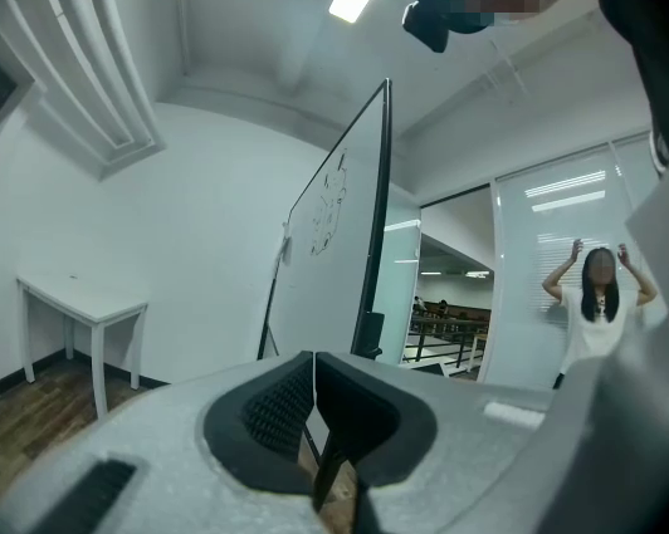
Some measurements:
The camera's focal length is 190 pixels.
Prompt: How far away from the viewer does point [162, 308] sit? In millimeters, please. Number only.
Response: 1095

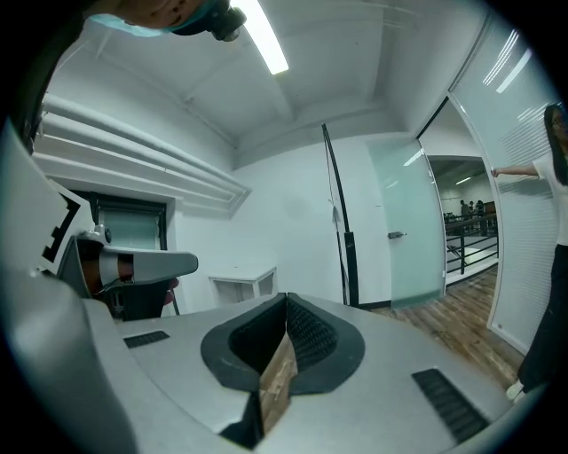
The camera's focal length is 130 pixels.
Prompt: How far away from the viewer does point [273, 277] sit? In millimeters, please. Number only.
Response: 1979

